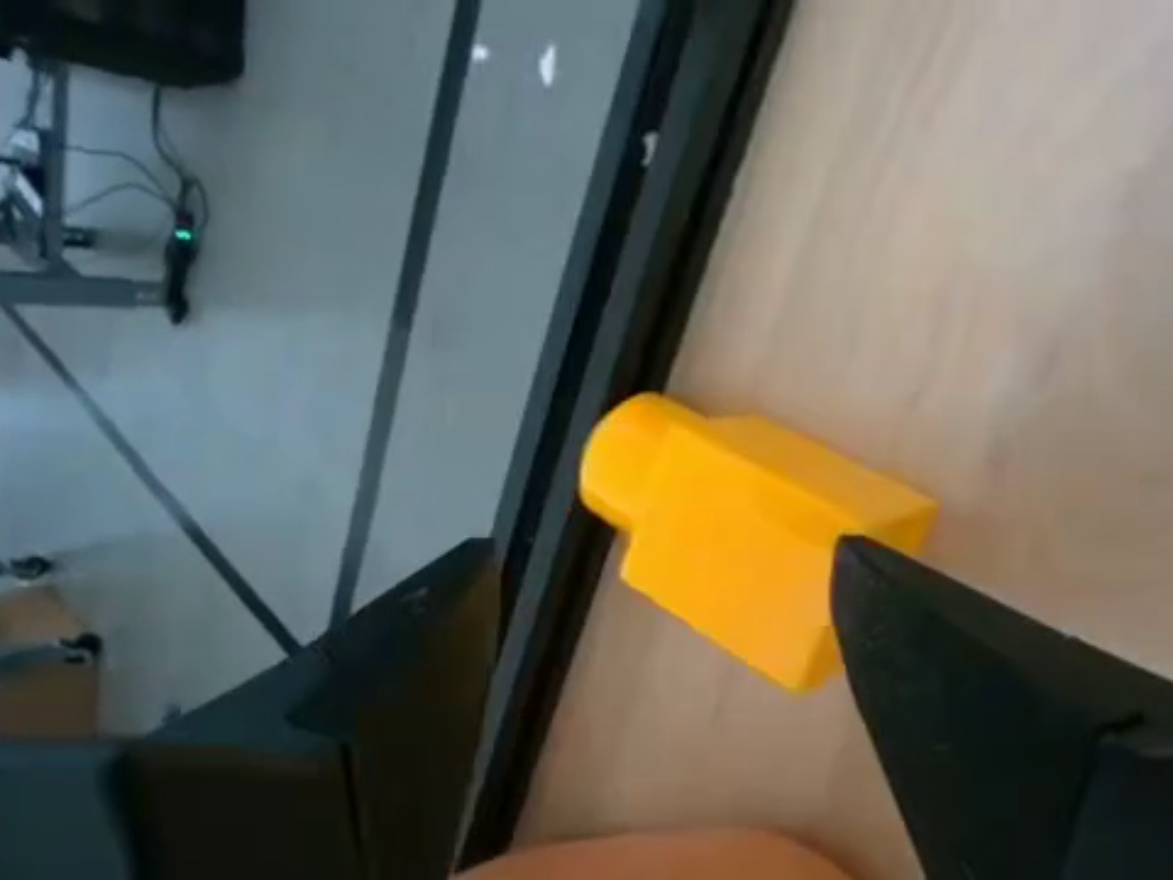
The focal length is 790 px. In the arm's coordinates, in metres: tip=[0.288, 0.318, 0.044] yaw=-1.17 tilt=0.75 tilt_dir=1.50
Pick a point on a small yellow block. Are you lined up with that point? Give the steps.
Small yellow block: pixel (734, 499)
Going straight down, the gripper lands at: (739, 566)
Error right in the image ≈ -0.001 m
Error up in the image ≈ 0.010 m
Image right, in the arm's axes = (cos(yaw), sin(yaw)) = (cos(-1.17), sin(-1.17)) = (0.390, -0.921)
Image up, in the arm's axes = (-sin(yaw), cos(yaw)) = (0.921, 0.390)
Move = error right × image right + error up × image up = -0.001 × (0.390, -0.921) + 0.010 × (0.921, 0.390) = (0.009, 0.005) m
New position = tip + move = (0.288, 0.318) + (0.009, 0.005) = (0.297, 0.323) m
Distance to move = √(0.009² + 0.005²) = 0.010 m
Lined up (within 0.02 m)? 0.010 < 0.02, so yes
